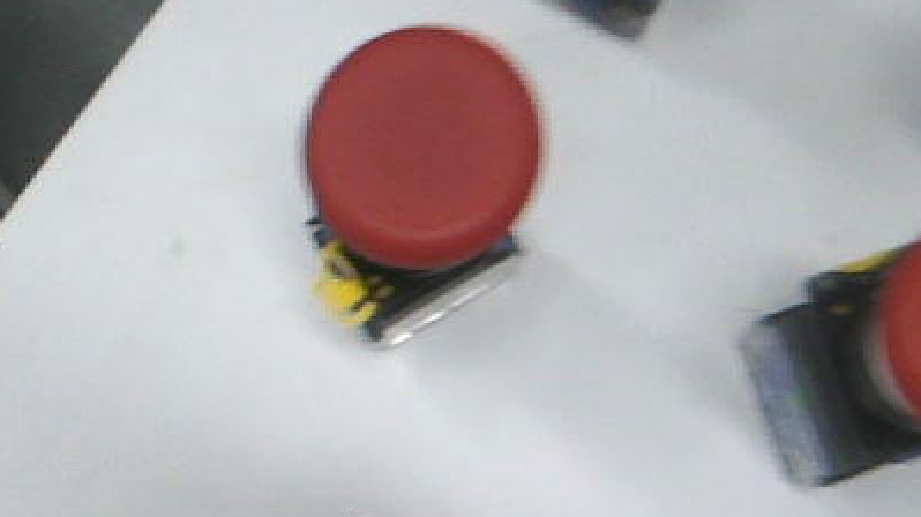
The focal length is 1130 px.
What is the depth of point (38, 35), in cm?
102.8
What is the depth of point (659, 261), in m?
0.249
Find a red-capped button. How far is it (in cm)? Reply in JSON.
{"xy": [421, 135], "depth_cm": 17.4}
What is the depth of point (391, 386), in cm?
24.4
